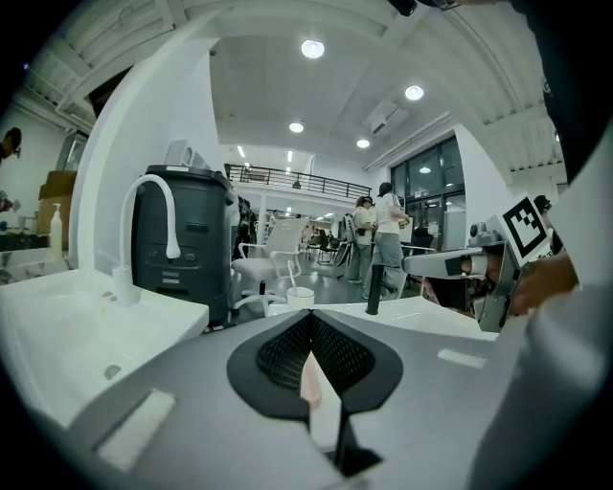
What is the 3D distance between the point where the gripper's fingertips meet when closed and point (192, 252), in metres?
0.820

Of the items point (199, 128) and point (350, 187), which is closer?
point (199, 128)

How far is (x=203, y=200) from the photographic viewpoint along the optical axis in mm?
662

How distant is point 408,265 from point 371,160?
805.4 cm

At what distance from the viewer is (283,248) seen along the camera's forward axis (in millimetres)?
1277

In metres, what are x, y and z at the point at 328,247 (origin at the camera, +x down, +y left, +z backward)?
(0.136, -0.520, -3.969)

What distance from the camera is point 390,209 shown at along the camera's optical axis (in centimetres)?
148.5

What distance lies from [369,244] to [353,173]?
5846 mm

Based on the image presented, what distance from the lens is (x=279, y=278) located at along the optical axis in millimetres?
1042

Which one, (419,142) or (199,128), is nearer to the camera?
(199,128)

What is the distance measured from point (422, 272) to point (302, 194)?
20.063 feet

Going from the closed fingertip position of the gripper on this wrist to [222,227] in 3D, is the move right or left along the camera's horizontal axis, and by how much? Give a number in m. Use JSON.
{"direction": "left", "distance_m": 0.523}

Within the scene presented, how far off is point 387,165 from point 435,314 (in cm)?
707.4

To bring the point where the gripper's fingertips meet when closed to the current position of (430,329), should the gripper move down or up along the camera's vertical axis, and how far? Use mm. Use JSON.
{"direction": "down", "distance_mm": 226}

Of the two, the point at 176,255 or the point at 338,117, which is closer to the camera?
the point at 176,255

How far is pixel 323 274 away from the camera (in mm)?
2781

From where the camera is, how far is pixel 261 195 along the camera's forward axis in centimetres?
545.4

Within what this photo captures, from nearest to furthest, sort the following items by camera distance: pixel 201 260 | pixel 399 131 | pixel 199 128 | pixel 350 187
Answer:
pixel 201 260, pixel 199 128, pixel 399 131, pixel 350 187

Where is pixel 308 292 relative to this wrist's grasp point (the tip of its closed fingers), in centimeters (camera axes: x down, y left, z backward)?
(8.2, 0.9, -26.9)

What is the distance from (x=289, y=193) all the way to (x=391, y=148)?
457.3cm

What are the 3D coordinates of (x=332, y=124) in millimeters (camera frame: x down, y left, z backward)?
(-4717, -940, -4804)

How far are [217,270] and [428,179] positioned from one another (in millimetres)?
6418

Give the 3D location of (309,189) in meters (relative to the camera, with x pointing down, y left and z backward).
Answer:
(-2.352, -0.025, -6.230)

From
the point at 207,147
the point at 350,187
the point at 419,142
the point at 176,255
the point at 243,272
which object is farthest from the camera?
the point at 350,187

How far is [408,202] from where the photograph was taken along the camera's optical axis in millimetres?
5229

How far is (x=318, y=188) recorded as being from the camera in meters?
6.309

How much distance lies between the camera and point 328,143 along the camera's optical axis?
5673mm
